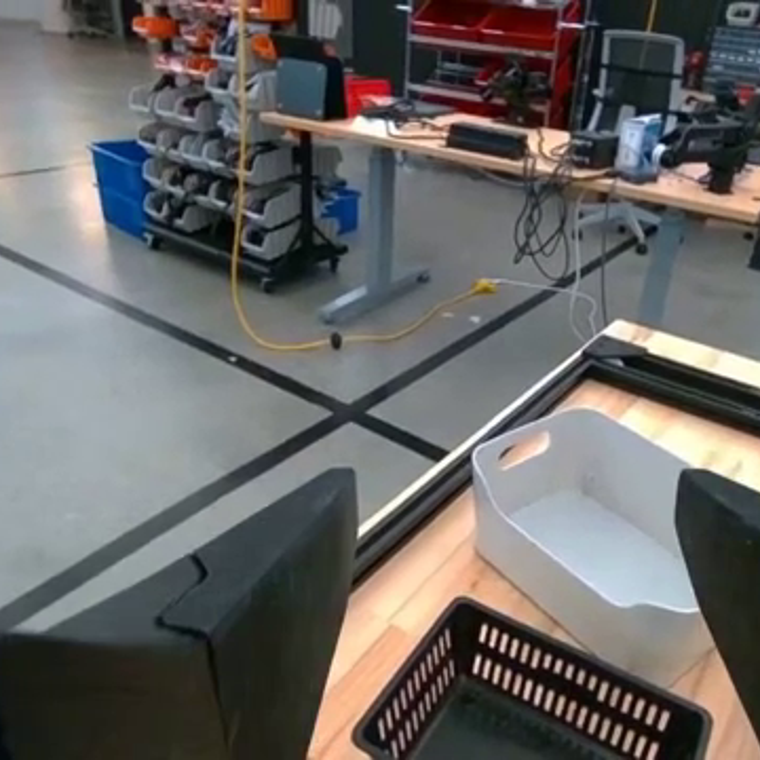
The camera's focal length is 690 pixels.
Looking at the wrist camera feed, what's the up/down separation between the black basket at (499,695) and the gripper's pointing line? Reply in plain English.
That's 262 mm down, gripper frame.
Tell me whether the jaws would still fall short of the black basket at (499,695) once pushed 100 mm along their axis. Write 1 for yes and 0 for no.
1
